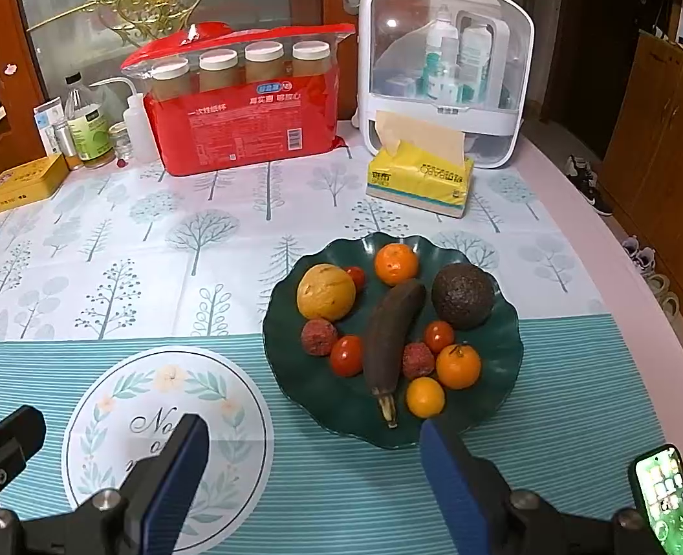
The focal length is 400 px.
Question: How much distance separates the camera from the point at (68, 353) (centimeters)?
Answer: Approximately 34.5 cm.

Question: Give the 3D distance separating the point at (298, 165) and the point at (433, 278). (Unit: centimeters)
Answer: My estimate is 30.2 cm.

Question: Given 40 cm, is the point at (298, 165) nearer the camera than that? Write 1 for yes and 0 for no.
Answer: 0

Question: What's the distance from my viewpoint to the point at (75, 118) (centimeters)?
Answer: It's 56.5 cm away.

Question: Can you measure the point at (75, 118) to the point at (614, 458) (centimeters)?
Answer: It comes to 91.8 cm.

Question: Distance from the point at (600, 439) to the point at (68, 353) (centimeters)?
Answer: approx 54.5 cm

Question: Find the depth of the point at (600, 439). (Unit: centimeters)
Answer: The point at (600, 439) sits about 28.8 cm away.

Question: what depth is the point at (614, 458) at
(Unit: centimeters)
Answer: Maybe 27.2 cm.

